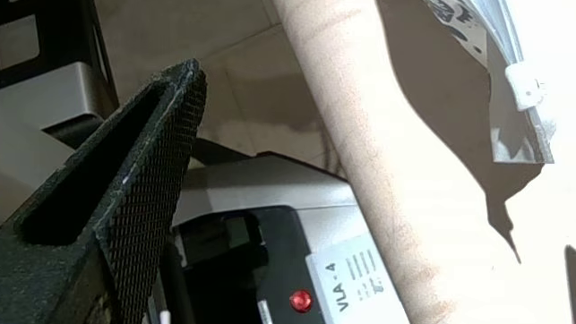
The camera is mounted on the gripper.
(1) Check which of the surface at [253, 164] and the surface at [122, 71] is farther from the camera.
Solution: The surface at [122, 71] is farther.
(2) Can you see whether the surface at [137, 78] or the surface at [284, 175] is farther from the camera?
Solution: The more distant is the surface at [137, 78].
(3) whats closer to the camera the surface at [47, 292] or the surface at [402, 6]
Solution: The surface at [47, 292] sits closer.
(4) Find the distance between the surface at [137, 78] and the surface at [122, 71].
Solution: That's roughly 44 mm.
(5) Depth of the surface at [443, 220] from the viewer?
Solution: It's roughly 253 mm from the lens.
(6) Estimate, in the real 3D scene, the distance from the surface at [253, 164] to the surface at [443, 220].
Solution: Around 630 mm, point to point.
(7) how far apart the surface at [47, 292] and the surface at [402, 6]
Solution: About 255 mm, straight-line.
